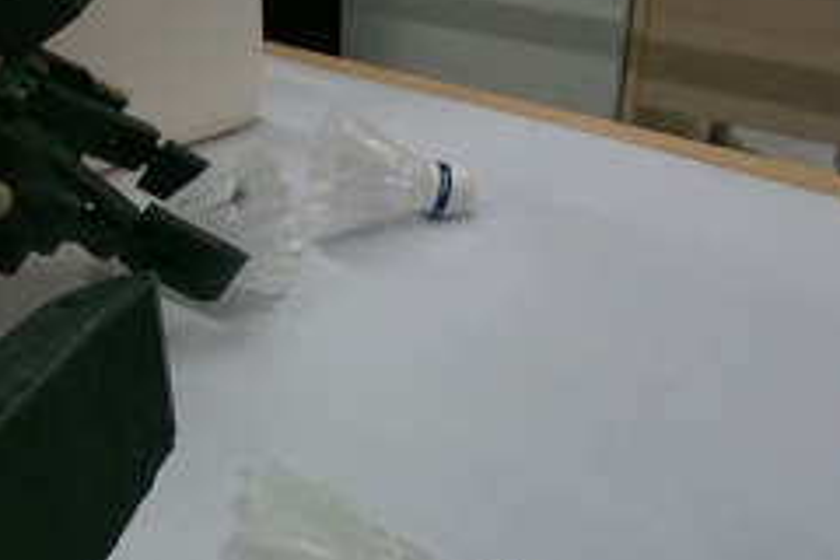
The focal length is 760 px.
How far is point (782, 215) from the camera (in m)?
0.393
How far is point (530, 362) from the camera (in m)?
0.273
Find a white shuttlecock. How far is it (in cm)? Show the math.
Pixel: (376, 183)
Edges: (309, 175), (470, 175)
Span in pixels = 470 − 309 = 161 px
Real span ≈ 7.8 cm
Distance = focal length × real span / span in pixels = 760 × 7.8 / 161 = 36.8 cm
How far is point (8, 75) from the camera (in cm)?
26.2
